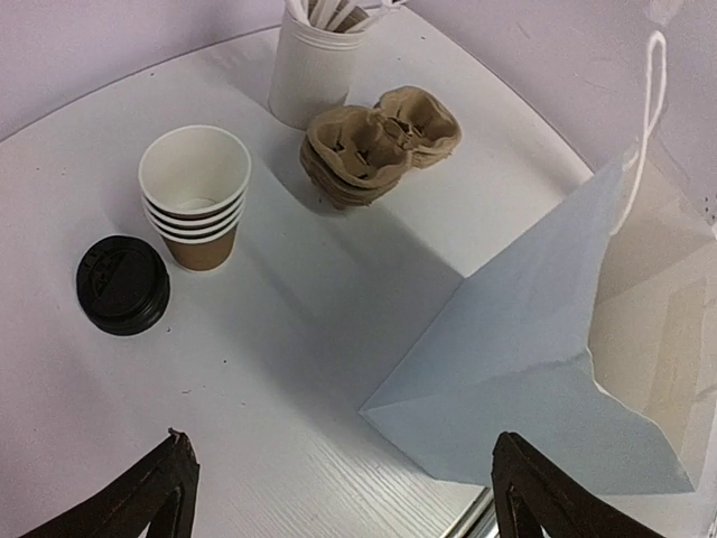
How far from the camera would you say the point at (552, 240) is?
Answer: 0.221 m
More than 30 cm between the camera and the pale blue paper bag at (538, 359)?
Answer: No
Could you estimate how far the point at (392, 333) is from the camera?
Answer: 0.390 m
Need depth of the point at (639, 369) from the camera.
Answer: 0.219 m
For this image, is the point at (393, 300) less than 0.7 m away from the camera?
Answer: Yes
